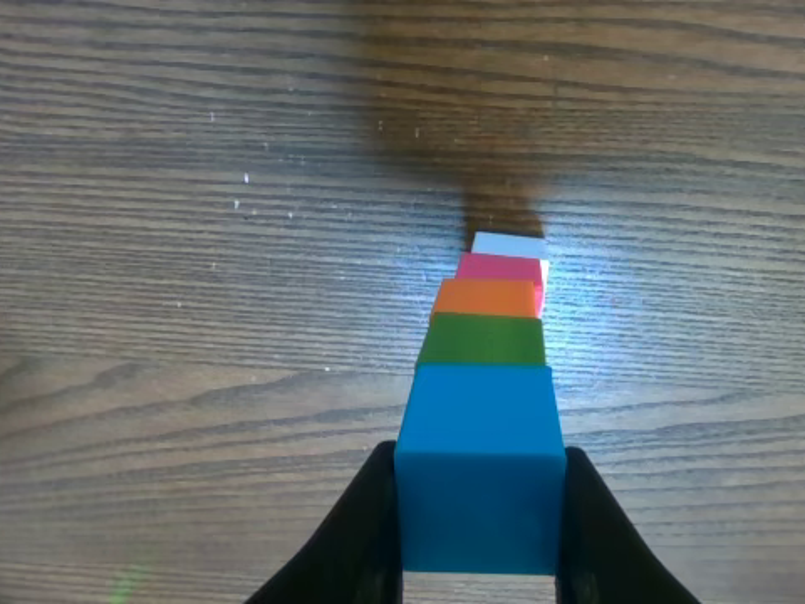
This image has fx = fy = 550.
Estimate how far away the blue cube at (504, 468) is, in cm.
8.2
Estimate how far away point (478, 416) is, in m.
0.091
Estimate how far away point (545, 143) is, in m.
0.190
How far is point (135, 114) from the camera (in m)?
0.194
